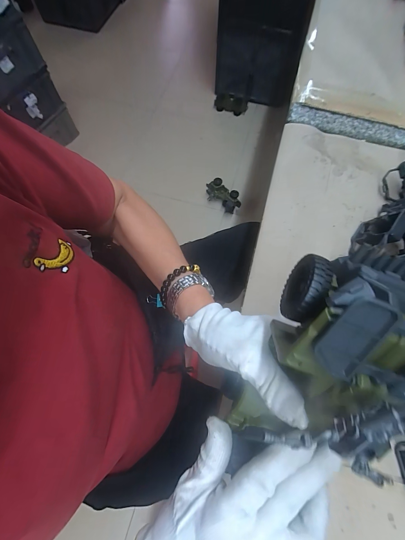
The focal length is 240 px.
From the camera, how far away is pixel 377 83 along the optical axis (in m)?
0.543

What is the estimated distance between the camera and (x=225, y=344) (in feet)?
0.609

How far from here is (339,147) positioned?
474 mm

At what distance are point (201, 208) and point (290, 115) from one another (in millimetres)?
792

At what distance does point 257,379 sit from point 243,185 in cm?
170.2

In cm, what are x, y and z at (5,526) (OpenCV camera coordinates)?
(-12.3, 16.1, 14.4)

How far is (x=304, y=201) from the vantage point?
421 mm

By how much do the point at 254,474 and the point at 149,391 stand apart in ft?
0.560

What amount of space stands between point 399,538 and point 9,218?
1.609 feet

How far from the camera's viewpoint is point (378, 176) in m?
0.447

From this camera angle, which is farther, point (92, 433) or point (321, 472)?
point (92, 433)

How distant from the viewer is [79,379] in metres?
0.194

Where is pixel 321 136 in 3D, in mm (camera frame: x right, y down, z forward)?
(236, -261, 487)

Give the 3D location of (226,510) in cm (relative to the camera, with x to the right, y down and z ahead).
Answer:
(1.6, 15.6, 14.7)

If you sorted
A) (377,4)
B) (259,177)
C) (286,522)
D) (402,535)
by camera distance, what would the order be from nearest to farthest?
(286,522) → (402,535) → (377,4) → (259,177)

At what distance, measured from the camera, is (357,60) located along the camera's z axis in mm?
786

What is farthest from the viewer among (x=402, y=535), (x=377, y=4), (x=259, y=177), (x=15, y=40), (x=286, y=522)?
(x=259, y=177)

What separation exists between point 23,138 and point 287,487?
0.320 metres

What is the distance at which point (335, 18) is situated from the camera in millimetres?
713

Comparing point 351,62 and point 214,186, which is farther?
point 214,186

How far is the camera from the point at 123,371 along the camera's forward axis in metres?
0.242

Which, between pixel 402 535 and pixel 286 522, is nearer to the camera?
pixel 286 522

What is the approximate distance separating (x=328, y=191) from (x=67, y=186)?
0.406m
